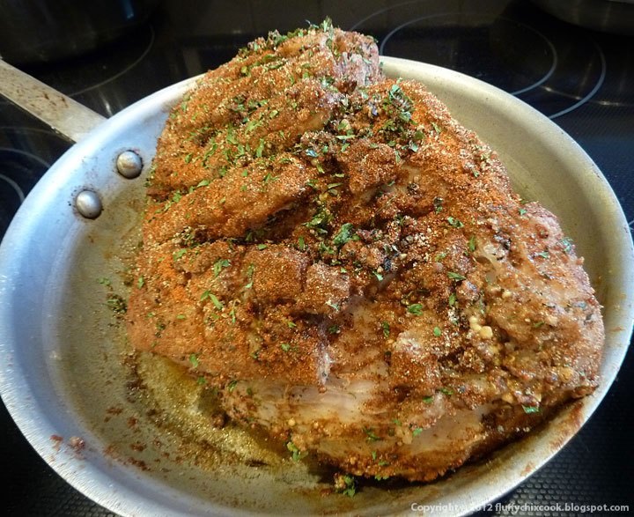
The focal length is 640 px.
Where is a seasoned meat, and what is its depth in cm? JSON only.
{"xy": [357, 267], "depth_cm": 27.7}
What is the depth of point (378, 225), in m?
0.286
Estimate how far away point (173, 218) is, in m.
0.302
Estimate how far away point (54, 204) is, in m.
0.344
